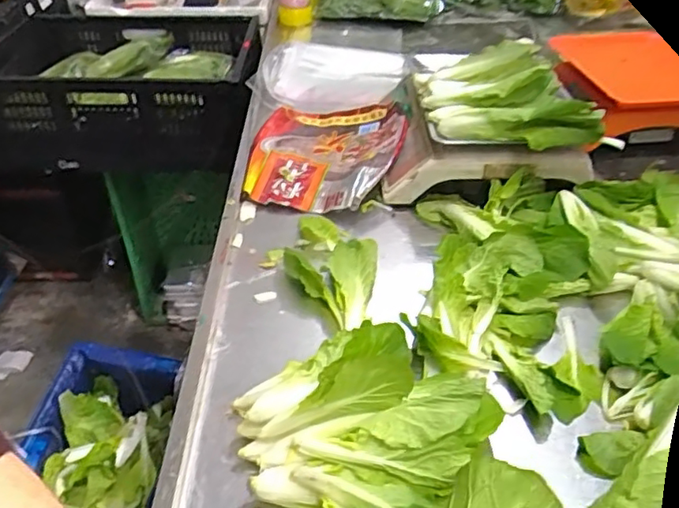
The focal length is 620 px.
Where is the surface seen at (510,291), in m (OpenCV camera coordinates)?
(0.206, 0.045, 0.749)

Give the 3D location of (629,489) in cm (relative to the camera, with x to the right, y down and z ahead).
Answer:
(25.5, 20.7, 54.6)

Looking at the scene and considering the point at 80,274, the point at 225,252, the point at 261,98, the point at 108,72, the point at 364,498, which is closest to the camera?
the point at 364,498

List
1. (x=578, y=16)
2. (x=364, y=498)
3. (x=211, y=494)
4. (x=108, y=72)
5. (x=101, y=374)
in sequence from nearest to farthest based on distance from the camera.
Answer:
(x=364, y=498) → (x=211, y=494) → (x=101, y=374) → (x=108, y=72) → (x=578, y=16)

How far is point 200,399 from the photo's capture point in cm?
66.3

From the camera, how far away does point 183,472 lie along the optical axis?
1.927 ft

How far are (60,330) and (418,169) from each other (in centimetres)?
150.5

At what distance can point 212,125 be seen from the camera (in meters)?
1.337

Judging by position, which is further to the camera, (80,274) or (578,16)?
(80,274)

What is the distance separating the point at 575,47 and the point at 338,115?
498 millimetres

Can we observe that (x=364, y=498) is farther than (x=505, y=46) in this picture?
No

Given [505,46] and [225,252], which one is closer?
[225,252]

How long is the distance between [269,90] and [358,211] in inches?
15.97

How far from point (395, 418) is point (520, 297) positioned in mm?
272

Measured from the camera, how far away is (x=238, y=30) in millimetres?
1531

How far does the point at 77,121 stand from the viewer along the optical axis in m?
1.351

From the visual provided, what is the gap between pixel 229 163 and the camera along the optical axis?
4.520ft

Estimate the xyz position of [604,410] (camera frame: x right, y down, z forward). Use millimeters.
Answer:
(279, 165, 654)

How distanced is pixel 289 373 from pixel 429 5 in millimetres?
1174

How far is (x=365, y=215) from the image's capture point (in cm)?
94.7

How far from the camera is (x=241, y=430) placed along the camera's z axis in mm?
611

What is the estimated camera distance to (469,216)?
902 mm

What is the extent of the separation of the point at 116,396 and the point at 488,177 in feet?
2.243
